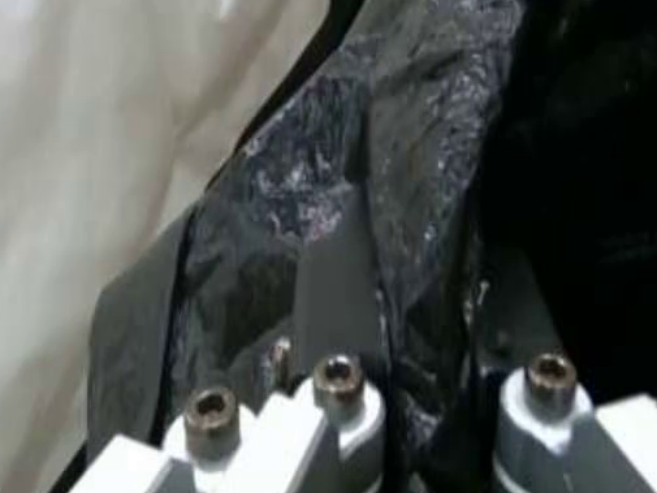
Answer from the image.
Q: Now determine: the point at x=414, y=346 or the point at x=67, y=436, which is farther from the camera?
[A] the point at x=414, y=346
[B] the point at x=67, y=436
A: B
Q: From the camera's viewpoint, is the point at x=293, y=133 closer in than the point at x=272, y=78?
[A] Yes
[B] No
A: A
Q: camera to the point at x=341, y=238 distance pls
[A] 103.0 cm
[B] 12.5 cm
[C] 25.3 cm
[D] 51.1 cm
A: B
Q: What is the Euclidean distance between the point at x=341, y=238 and the point at x=67, y=436?
[A] 14.7 cm
[B] 52.4 cm
[C] 27.8 cm
A: C
